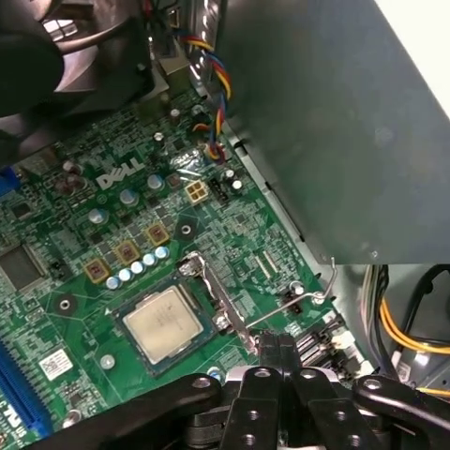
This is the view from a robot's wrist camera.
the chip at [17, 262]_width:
0.6 in
